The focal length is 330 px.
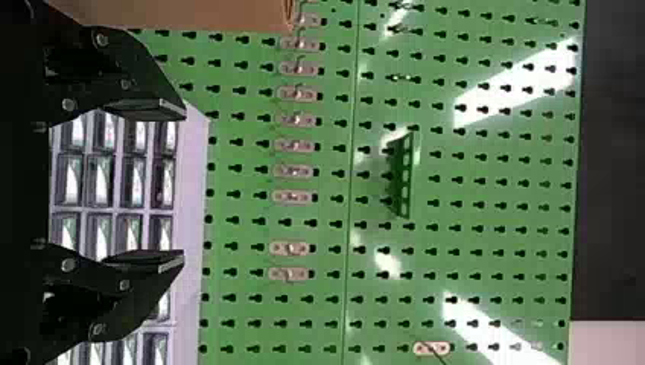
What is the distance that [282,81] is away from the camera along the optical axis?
2.446ft

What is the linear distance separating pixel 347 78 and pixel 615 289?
202.9cm

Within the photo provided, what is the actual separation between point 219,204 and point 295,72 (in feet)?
1.128

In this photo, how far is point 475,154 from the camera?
2.577 feet

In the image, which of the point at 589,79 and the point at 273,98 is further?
the point at 589,79

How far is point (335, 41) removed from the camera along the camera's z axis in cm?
75.9

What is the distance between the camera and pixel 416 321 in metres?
0.766

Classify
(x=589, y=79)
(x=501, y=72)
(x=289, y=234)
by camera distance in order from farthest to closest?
1. (x=589, y=79)
2. (x=501, y=72)
3. (x=289, y=234)

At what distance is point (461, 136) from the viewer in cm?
78.4

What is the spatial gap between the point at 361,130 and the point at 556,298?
647 millimetres

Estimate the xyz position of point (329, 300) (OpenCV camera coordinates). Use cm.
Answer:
(1.2, 26.7, 76.1)

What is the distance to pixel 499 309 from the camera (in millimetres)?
789

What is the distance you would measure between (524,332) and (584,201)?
138.3 cm

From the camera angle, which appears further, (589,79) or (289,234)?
(589,79)

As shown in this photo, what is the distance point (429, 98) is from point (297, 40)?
13.25 inches

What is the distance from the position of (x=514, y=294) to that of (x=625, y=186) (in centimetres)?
160.4

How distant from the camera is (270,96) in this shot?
0.753 meters

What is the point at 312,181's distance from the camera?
74.6 centimetres

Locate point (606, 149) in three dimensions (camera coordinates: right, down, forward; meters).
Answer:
(1.565, -0.199, 1.800)

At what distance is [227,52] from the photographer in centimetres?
73.5

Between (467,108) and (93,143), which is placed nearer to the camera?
(93,143)

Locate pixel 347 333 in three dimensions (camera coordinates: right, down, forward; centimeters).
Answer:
(5.4, 34.0, 74.9)

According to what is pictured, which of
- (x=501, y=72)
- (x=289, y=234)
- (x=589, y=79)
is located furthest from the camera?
(x=589, y=79)
